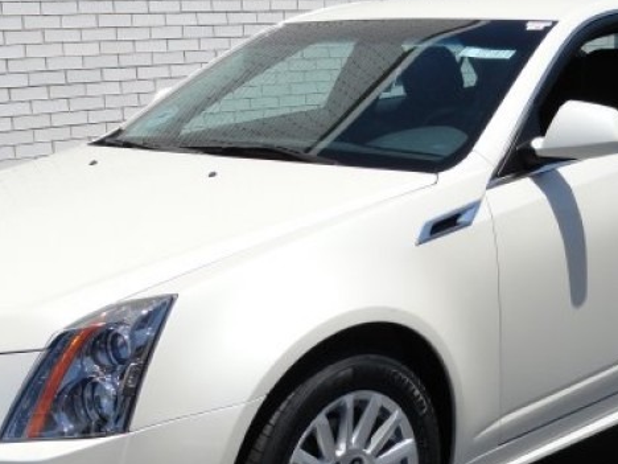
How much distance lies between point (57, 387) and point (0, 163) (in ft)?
14.9

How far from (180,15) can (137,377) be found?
5.41 metres

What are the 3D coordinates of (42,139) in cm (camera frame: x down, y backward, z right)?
(-51, -775, -148)

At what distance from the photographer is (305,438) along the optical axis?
11.7 feet

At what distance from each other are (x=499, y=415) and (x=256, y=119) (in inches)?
53.8

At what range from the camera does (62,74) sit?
782 centimetres

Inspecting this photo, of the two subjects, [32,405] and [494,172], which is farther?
[494,172]

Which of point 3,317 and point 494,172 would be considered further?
point 494,172

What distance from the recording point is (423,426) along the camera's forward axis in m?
3.85

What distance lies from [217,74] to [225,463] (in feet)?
7.50

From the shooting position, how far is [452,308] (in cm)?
391

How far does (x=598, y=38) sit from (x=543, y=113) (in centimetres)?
48

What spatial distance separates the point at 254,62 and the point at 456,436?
1866 mm

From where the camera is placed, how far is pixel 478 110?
4.34 metres

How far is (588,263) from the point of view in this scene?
434 cm

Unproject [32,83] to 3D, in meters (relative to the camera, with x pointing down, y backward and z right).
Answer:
(-0.81, -7.67, -1.52)

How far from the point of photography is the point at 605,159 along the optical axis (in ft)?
14.9

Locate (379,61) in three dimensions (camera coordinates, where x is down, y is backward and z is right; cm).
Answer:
(-58, -478, 24)

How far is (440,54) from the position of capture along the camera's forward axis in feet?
15.4

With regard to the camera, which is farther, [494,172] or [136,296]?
[494,172]

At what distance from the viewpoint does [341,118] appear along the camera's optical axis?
14.9 ft
